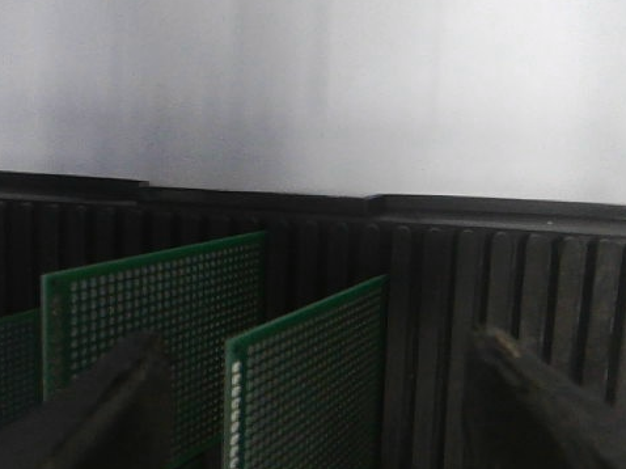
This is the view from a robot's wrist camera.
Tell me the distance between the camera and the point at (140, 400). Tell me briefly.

Roughly 99 millimetres from the viewpoint.

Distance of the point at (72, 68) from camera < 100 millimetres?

No

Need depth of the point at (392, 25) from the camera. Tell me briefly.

I'd say 225 millimetres.

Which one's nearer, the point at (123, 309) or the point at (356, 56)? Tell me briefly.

The point at (123, 309) sits closer.

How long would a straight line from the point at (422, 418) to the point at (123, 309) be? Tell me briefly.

My estimate is 97 millimetres.

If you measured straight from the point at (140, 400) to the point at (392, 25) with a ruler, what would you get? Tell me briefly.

Around 169 millimetres.

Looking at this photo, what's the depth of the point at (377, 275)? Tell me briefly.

Its depth is about 194 millimetres.

